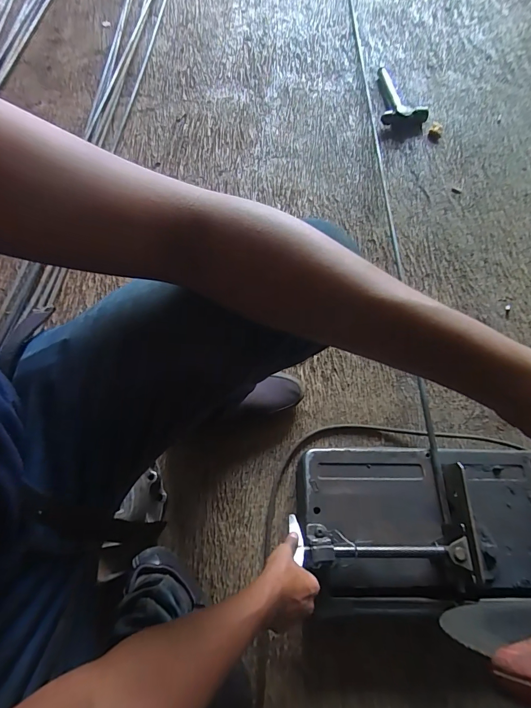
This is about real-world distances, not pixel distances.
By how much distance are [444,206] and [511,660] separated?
39.46 inches

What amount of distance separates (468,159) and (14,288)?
1290mm

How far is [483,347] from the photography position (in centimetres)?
19.5

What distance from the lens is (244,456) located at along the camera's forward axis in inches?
27.72

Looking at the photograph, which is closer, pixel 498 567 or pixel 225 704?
pixel 225 704

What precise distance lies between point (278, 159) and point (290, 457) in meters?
0.863

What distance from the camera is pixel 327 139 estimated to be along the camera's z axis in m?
1.083

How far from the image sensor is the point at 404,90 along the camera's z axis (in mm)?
1184

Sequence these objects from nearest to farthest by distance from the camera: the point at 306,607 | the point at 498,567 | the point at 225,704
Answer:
the point at 306,607, the point at 225,704, the point at 498,567

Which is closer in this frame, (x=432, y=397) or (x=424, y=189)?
(x=432, y=397)

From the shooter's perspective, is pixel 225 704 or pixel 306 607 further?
pixel 225 704

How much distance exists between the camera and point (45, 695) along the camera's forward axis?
232mm

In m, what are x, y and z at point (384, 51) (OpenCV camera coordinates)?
(0.420, -1.068, 1.238)

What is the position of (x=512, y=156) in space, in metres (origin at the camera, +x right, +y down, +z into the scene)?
(0.750, -0.599, 1.063)

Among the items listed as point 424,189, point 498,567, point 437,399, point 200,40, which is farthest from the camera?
point 200,40

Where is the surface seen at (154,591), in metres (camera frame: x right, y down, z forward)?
(-0.157, 0.336, 0.498)

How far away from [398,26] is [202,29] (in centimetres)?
73.6

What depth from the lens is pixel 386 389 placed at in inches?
30.35

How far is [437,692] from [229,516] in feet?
1.420

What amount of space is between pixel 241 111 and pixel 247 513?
1171 millimetres

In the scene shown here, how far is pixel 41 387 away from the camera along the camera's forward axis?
338mm

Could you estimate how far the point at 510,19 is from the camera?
137.3 centimetres

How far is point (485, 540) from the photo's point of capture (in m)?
0.580
